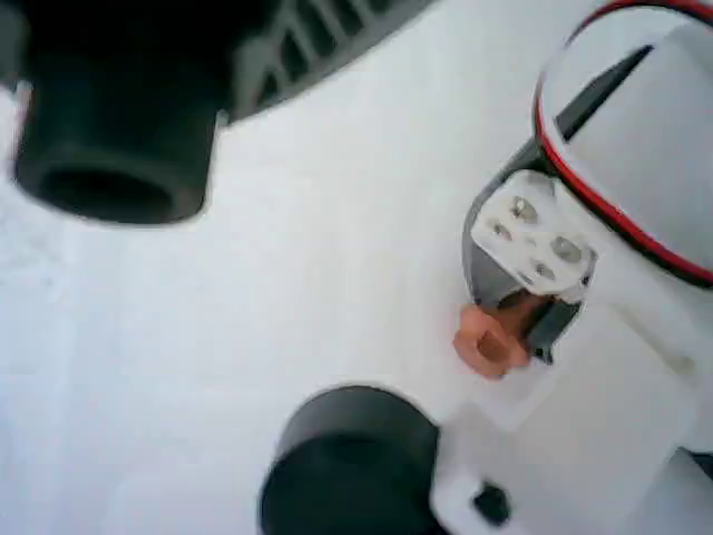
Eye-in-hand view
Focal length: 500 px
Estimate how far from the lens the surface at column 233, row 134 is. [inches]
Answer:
approximately 10.7 inches
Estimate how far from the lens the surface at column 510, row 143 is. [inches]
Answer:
approximately 10.6 inches
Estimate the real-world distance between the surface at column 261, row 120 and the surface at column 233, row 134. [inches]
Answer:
approximately 0.7 inches
